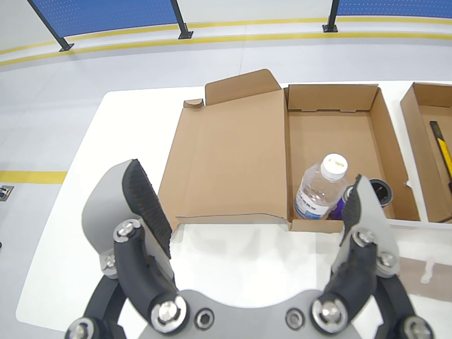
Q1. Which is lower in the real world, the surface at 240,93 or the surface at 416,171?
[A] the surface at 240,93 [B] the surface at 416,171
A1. B

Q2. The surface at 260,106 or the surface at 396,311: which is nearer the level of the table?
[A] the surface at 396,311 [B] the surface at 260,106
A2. B

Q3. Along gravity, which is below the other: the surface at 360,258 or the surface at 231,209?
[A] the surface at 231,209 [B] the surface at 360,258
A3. A

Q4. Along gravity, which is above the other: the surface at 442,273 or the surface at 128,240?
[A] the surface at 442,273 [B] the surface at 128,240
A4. B

